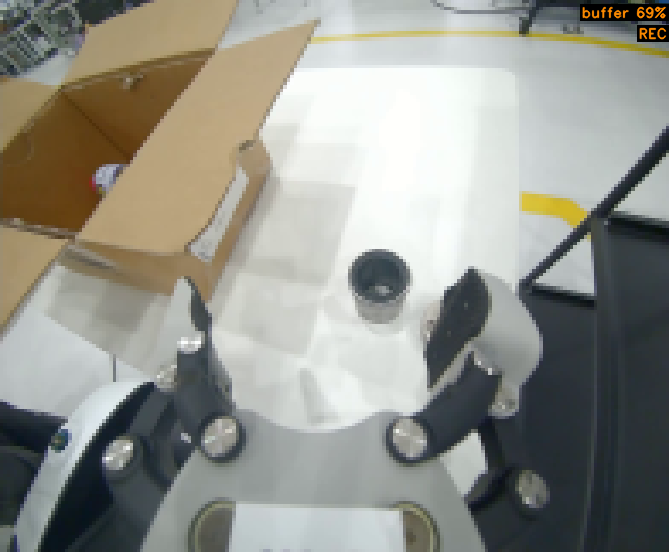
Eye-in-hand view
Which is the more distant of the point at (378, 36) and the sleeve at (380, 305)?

the point at (378, 36)

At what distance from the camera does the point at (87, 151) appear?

Around 39.1 cm.

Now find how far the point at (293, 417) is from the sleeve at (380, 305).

They're about 14.3 cm apart.

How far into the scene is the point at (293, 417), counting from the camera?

24.2 cm.

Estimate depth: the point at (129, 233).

It's 15.5 cm away.

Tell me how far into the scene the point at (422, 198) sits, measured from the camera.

It's 30.7 cm away.

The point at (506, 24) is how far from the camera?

154.3 cm, roughly.

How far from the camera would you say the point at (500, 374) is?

I'd estimate 6.7 cm.

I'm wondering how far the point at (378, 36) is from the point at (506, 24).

Around 92.4 cm, point to point.

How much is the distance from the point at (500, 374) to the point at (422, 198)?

Roughly 27.9 cm in a straight line.

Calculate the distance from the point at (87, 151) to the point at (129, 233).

Roughly 39.6 cm in a straight line.

